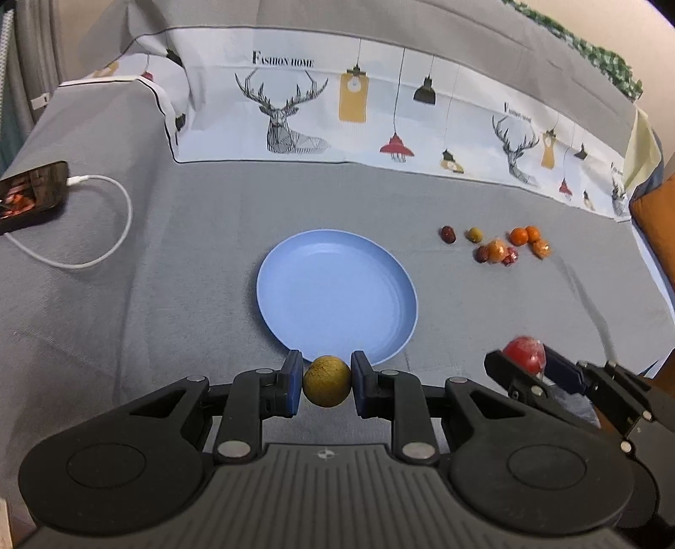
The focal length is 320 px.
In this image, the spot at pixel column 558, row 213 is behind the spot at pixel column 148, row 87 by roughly 310 mm.
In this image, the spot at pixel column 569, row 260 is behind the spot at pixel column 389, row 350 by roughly 201 mm.
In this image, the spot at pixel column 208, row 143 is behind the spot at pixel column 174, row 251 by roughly 138 mm.
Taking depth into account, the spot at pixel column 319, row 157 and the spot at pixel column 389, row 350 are 386 mm apart.
